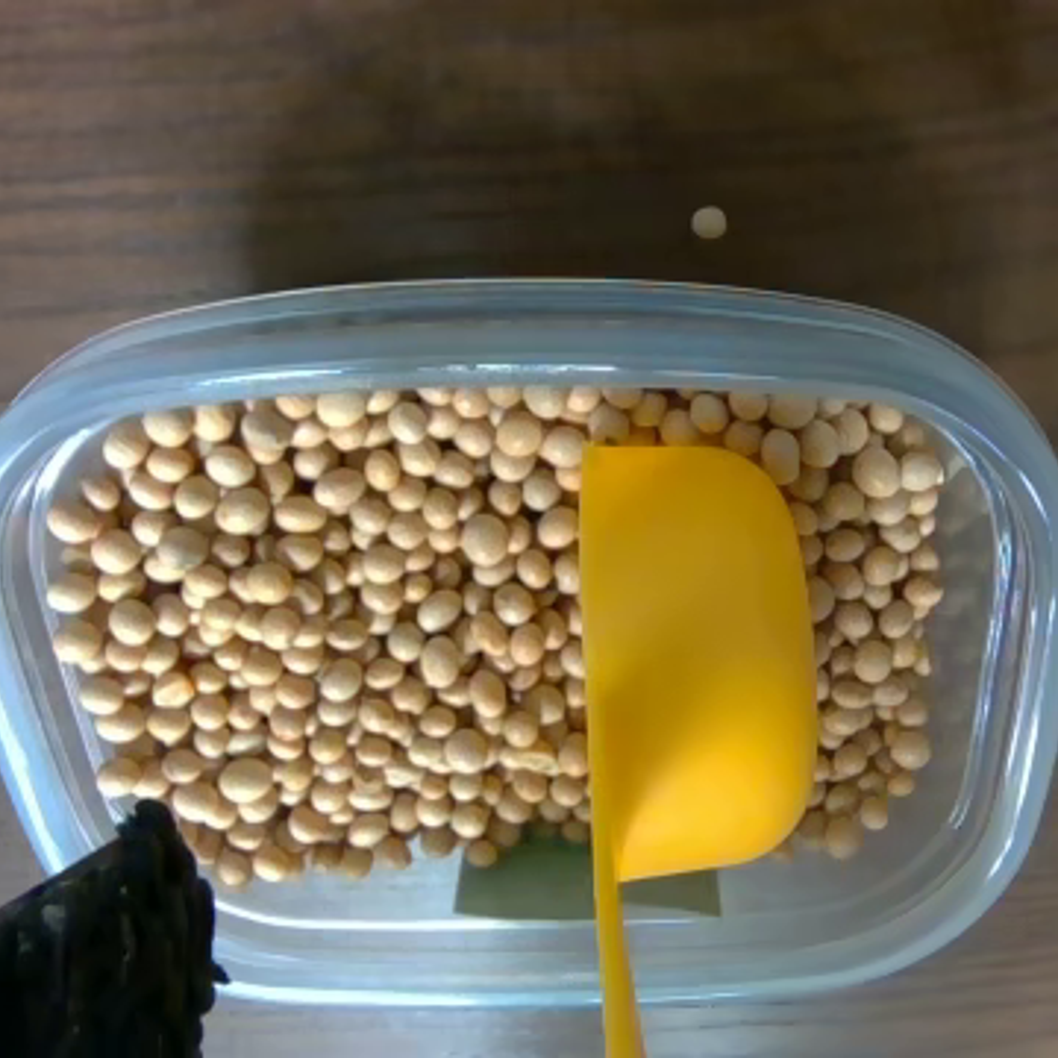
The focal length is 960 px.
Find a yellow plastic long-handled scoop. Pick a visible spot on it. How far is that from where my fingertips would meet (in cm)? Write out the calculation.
Where the fingertips would meet: at (641, 874), depth ≈ 9.5 cm
Yellow plastic long-handled scoop: at (695, 598), depth ≈ 13.3 cm
Ahead = object depth − fingertip depth = 13.3 − 9.5 = 3.8 cm
Right of the fingertips ≈ 0.7 cm
Down from the fingertips ≈ -2.5 cm
Distance = √(ahead² + right² + down²) = √(3.8² + 0.7² + (-2.5)²) = 4.6 cm
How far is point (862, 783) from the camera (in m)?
0.170
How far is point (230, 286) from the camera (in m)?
0.184
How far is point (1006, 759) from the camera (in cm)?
14.7
